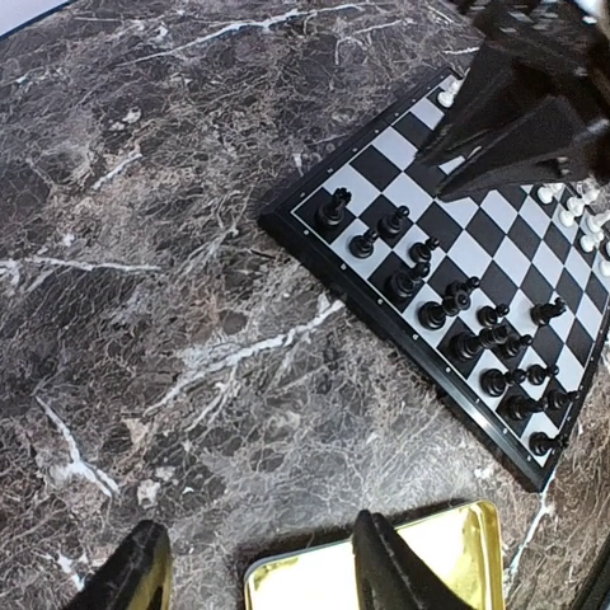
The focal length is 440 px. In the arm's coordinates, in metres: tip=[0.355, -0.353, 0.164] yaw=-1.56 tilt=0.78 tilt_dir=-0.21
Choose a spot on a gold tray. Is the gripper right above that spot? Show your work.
Gold tray: at (456, 540)
Spot straight below the gripper: (207, 490)
Gap right in the image ≈ 0.163 m
Gap up in the image ≈ -0.049 m
Image right, in the arm's axes = (cos(yaw), sin(yaw)) = (cos(-1.56), sin(-1.56)) = (0.011, -1.000)
Image up, in the arm's axes = (-sin(yaw), cos(yaw)) = (1.000, 0.011)
Move = gap right × image right + gap up × image up = 0.163 × (0.011, -1.000) + (-0.049) × (1.000, 0.011) = (-0.047, -0.164) m
Goal = tip + move = (0.355, -0.353) + (-0.047, -0.164) = (0.308, -0.517) m
Length of the move = √((-0.047)² + (-0.164)²) = 0.171 m
Lined up (within 0.02 m)? 0.171 ≥ 0.02, so no
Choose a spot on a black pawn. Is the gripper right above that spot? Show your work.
Black pawn: at (544, 311)
Spot straight below the gripper: (207, 490)
Gap right in the image ≈ 0.246 m
Gap up in the image ≈ 0.105 m
Image right, in the arm's axes = (cos(yaw), sin(yaw)) = (cos(-1.56), sin(-1.56)) = (0.011, -1.000)
Image up, in the arm's axes = (-sin(yaw), cos(yaw)) = (1.000, 0.011)
Move = gap right × image right + gap up × image up = 0.246 × (0.011, -1.000) + 0.105 × (1.000, 0.011) = (0.108, -0.245) m
Goal = tip + move = (0.355, -0.353) + (0.108, -0.245) = (0.463, -0.598) m
Length of the move = √(0.108² + (-0.245)²) = 0.268 m
Lined up (within 0.02 m)? 0.268 ≥ 0.02, so no
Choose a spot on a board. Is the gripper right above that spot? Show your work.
Board: at (501, 235)
Spot straight below the gripper: (207, 490)
Gap right in the image ≈ 0.224 m
Gap up in the image ≈ 0.171 m
Image right, in the arm's axes = (cos(yaw), sin(yaw)) = (cos(-1.56), sin(-1.56)) = (0.011, -1.000)
Image up, in the arm's axes = (-sin(yaw), cos(yaw)) = (1.000, 0.011)
Move = gap right × image right + gap up × image up = 0.224 × (0.011, -1.000) + 0.171 × (1.000, 0.011) = (0.173, -0.222) m
Goal = tip + move = (0.355, -0.353) + (0.173, -0.222) = (0.528, -0.575) m
Length of the move = √(0.173² + (-0.222)²) = 0.281 m
Lined up (within 0.02 m)? 0.281 ≥ 0.02, so no
